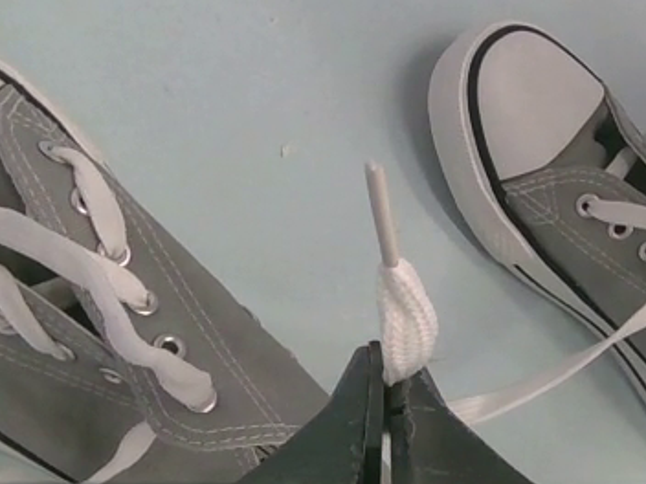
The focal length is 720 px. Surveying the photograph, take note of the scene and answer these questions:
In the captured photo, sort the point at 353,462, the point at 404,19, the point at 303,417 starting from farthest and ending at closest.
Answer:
the point at 404,19, the point at 303,417, the point at 353,462

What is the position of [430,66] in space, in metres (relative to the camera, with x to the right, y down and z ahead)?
(0.047, -0.075, 0.310)

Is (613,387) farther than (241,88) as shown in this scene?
Yes

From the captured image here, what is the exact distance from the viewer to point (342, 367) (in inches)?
10.99

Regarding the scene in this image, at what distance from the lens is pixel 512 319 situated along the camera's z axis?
1.007ft

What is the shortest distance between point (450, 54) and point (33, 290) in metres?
0.171

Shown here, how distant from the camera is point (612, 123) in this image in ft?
0.921

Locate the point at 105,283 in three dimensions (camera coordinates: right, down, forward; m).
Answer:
(-0.054, 0.011, 0.187)

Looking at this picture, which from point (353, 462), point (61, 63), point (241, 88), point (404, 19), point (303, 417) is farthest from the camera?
point (404, 19)

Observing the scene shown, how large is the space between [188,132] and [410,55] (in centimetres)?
10.1

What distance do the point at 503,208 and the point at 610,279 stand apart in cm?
5.2

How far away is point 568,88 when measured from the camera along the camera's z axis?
277 millimetres

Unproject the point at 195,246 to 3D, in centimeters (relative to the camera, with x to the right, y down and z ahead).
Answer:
(-4.6, 0.2, 26.7)

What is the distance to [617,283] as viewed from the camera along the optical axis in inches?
10.95

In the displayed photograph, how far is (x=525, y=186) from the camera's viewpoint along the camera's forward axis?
27.1 centimetres

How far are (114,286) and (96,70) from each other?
10.1cm

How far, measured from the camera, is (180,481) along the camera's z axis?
0.220 metres

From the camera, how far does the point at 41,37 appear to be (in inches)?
10.22

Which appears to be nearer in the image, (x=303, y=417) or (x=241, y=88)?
(x=303, y=417)

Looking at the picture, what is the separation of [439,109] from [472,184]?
0.032 m

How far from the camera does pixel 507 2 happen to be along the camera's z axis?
32.8 centimetres

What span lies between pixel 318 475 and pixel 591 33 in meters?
0.319
